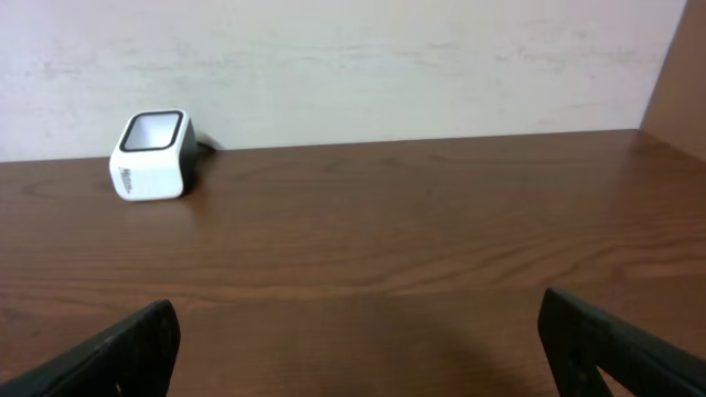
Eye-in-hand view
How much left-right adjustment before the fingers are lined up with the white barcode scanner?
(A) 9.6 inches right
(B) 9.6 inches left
B
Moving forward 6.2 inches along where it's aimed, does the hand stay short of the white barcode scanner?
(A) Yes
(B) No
A
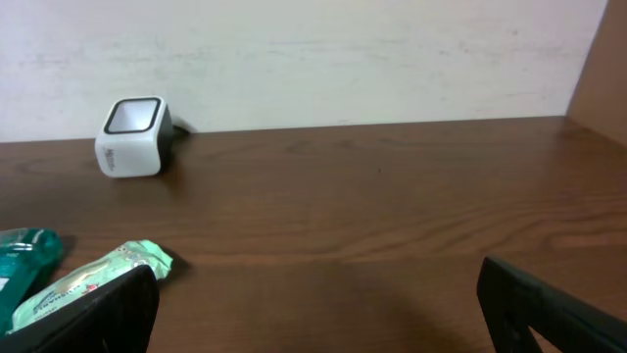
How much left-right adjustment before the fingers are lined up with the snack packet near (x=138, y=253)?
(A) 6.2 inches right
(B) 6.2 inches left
B
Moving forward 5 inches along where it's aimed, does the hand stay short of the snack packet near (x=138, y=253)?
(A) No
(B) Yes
B
